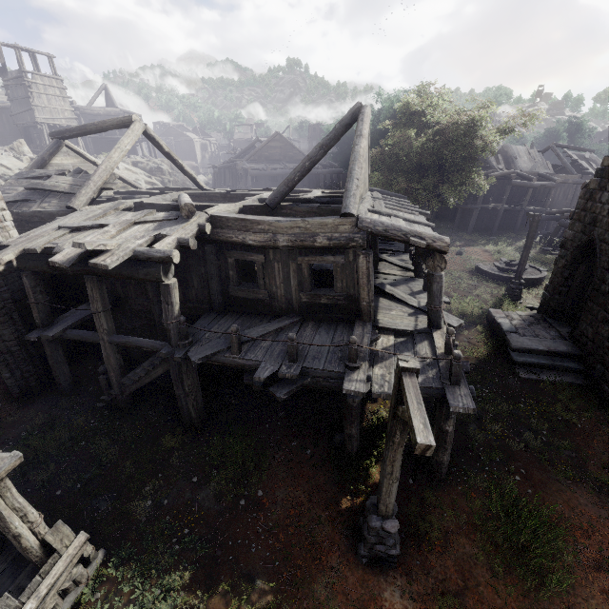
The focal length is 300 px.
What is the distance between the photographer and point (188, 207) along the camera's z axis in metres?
8.41

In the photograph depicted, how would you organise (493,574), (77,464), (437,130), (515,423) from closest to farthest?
(493,574) → (77,464) → (515,423) → (437,130)

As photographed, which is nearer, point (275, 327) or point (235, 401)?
point (275, 327)

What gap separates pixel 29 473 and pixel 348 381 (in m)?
8.44

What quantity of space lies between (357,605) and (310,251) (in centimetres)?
783

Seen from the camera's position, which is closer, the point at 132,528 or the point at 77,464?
the point at 132,528

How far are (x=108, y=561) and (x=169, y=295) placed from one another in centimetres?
569

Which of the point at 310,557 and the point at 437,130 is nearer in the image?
the point at 310,557

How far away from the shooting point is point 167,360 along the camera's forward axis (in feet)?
27.8

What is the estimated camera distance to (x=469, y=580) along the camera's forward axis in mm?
6086

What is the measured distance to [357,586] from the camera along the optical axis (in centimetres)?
592

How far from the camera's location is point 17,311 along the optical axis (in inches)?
381

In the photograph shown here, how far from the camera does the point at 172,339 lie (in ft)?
26.7

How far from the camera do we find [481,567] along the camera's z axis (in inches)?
246

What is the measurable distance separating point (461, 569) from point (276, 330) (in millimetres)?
6692

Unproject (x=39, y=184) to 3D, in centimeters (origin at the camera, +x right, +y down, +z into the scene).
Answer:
(-979, -445, 1125)

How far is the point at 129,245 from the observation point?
24.3 feet

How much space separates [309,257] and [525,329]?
1089cm

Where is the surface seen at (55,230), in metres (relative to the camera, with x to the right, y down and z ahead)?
(-6.95, -2.06, 8.51)

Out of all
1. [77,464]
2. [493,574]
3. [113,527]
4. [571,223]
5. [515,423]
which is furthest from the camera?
[571,223]

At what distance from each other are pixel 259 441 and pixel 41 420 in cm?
670

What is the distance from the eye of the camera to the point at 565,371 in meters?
11.6

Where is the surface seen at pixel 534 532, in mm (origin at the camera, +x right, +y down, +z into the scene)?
(4714, 4675, 6246)
